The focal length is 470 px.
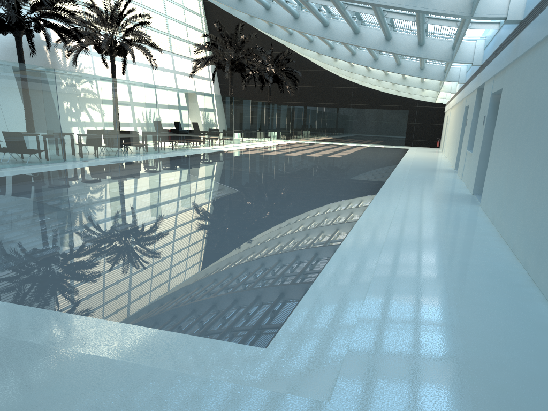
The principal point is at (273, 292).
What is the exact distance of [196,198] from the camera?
932 cm

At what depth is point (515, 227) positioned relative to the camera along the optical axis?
243 inches

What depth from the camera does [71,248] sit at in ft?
18.2

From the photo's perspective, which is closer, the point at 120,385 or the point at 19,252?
the point at 120,385

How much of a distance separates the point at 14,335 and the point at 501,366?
132 inches

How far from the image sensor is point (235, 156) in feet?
66.5

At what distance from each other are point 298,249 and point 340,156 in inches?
730

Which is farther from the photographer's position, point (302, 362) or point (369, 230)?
point (369, 230)

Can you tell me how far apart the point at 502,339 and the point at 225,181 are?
31.8ft

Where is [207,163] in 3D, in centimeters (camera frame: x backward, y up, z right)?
(-1664, 459, -238)

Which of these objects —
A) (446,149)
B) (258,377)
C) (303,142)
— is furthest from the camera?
(303,142)

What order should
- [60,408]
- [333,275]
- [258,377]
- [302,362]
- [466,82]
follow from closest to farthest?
1. [60,408]
2. [258,377]
3. [302,362]
4. [333,275]
5. [466,82]

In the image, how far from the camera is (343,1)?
36.4 ft

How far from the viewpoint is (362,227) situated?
7.37 m

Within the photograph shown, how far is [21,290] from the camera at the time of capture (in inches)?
165

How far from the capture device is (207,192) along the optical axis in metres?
10.2

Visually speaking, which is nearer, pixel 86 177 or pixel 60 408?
pixel 60 408

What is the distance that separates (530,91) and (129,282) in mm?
5964

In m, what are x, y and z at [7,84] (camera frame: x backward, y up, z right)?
(-12.13, 5.39, -6.94)

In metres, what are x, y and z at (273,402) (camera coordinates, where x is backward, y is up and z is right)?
(-2.62, -0.62, 0.00)

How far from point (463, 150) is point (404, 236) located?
10.4 meters

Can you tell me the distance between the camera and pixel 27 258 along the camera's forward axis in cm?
512

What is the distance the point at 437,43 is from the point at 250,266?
1176cm
